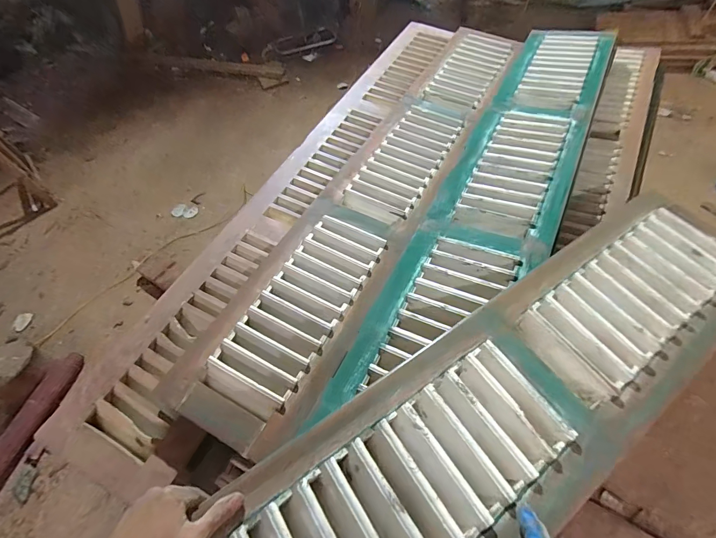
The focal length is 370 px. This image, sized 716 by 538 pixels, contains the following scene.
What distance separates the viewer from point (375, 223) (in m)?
0.93

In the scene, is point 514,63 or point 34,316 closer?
point 514,63

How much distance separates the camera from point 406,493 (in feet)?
1.59

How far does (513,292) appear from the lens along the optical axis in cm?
64.7

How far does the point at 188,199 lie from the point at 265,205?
5.162 feet

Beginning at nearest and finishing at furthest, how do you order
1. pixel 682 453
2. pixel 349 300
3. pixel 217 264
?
pixel 349 300
pixel 217 264
pixel 682 453

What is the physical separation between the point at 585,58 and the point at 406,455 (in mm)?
1374

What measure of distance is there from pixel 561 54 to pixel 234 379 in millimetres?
1448

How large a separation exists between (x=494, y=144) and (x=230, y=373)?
862 mm

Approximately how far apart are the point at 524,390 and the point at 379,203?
22.99 inches

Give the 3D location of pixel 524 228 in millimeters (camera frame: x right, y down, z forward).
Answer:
(360, -87, 798)

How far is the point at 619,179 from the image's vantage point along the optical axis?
0.98 m

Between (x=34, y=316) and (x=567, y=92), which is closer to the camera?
(x=567, y=92)

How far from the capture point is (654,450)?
4.319 ft

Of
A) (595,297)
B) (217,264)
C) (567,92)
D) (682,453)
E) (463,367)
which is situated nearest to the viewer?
(463,367)

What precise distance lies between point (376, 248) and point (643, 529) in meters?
1.31

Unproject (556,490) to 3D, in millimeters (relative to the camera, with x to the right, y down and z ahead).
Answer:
(259, 289, 481)

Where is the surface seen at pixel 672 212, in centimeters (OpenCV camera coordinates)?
(65.7, -11.9, 77.1)

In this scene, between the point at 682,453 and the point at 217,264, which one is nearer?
the point at 217,264

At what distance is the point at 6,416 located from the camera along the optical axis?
164.3 centimetres

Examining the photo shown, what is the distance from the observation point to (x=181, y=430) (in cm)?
69.9

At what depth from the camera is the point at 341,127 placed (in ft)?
3.90

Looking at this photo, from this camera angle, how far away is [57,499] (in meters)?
1.43
